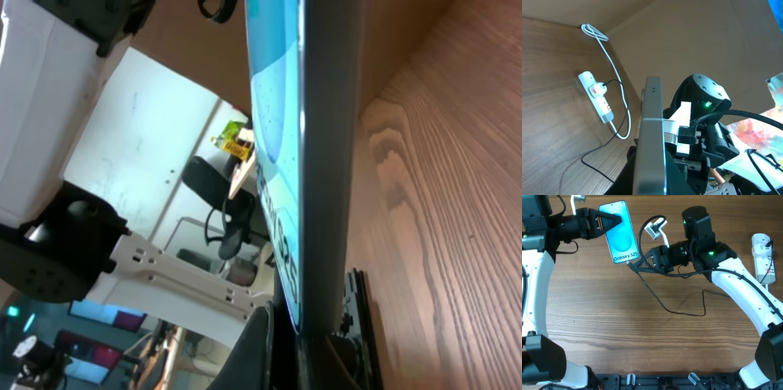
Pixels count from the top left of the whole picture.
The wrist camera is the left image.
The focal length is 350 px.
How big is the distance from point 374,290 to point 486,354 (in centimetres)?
19.6

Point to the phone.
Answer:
(325,162)

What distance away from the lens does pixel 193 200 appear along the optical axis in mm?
3089

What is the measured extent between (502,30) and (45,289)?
0.64m

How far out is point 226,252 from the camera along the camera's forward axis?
2.71m

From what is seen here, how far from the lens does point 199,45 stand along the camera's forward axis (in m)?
0.70

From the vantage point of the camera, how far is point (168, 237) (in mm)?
3353

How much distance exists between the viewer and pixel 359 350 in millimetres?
458

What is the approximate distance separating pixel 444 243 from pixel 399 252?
8.0 centimetres

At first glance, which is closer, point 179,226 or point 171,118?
point 171,118

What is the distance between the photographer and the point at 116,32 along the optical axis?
0.720ft

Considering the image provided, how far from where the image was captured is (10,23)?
0.21m

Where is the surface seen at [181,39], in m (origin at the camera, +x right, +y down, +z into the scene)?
(-0.154, -0.304, 0.695)

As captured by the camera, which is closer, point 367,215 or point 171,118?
point 367,215

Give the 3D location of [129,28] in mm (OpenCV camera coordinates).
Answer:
(-87, -112, 240)

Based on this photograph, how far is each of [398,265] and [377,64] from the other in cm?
44.4

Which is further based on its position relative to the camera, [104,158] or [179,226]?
[179,226]

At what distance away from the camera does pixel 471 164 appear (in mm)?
434
